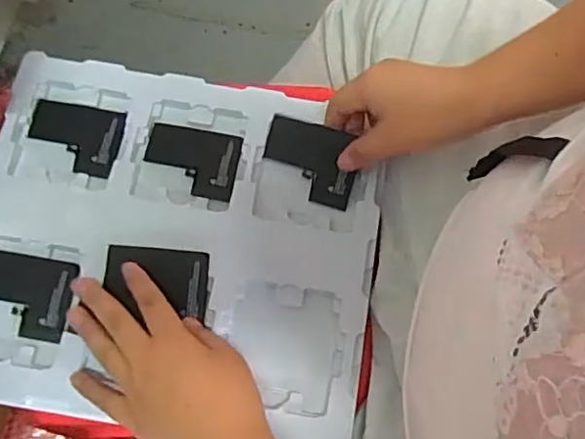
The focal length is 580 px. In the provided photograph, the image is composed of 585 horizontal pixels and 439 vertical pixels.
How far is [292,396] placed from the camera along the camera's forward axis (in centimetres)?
42.3

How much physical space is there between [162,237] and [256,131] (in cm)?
11.8

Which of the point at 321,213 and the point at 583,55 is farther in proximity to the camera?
the point at 321,213

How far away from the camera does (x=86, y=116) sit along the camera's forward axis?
492mm

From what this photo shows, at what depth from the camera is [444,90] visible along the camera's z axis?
15.36 inches

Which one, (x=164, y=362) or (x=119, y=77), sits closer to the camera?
(x=164, y=362)

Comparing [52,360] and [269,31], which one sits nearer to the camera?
[52,360]

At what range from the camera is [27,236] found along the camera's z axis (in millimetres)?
450

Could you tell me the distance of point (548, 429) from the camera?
190 millimetres

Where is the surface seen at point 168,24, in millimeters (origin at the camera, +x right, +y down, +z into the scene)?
(-240, -375, 1124)

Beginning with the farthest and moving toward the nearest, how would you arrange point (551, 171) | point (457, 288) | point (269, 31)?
point (269, 31), point (457, 288), point (551, 171)

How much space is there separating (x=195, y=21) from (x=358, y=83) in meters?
0.790

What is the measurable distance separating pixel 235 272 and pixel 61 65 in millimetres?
238

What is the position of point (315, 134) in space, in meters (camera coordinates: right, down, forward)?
(0.018, -0.069, 0.474)

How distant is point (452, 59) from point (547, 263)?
0.268 meters

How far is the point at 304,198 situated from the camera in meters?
0.476

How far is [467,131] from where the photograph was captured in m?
0.395

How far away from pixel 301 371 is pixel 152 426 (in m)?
0.127

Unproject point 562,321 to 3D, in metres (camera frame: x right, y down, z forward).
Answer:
(0.094, 0.036, 0.202)

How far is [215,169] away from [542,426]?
337mm

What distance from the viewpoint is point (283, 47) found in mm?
1121

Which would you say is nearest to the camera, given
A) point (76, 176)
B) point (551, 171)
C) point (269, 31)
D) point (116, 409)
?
point (551, 171)

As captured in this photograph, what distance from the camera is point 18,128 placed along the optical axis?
48.2 centimetres
